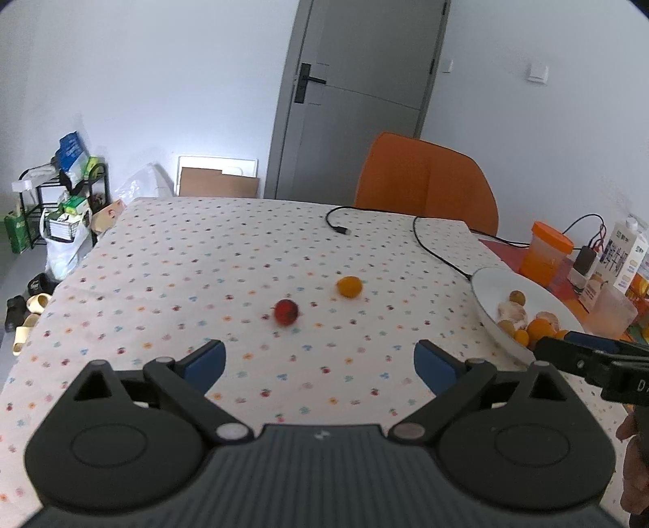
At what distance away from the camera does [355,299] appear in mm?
343

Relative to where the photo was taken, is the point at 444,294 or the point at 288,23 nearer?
the point at 444,294

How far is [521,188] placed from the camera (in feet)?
3.272

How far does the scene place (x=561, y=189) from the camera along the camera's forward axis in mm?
800

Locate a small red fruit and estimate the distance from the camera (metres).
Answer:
(286, 311), 0.277 metres

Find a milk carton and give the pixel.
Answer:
(624, 254)

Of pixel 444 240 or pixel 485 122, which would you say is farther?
pixel 485 122

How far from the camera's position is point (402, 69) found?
57.09 inches

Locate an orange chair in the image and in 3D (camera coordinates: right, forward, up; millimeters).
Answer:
(426,178), at (298, 816, 269)

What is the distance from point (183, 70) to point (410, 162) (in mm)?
1333

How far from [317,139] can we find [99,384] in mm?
1725

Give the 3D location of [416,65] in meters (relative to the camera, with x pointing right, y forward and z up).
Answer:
(0.560, 1.446, 1.236)

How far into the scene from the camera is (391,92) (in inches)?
60.02

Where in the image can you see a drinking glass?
[612, 310]

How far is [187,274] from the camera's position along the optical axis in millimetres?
318

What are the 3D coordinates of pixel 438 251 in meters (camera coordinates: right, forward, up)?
(0.199, 0.499, 0.035)

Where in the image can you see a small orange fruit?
(349, 286)

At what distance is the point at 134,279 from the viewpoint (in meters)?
0.291

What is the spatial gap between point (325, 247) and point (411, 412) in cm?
26.5

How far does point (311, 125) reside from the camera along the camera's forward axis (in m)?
1.556

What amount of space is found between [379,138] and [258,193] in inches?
43.46

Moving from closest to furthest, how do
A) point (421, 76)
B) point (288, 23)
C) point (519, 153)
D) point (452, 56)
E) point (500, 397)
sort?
point (500, 397)
point (519, 153)
point (288, 23)
point (452, 56)
point (421, 76)

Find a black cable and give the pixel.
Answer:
[423, 246]
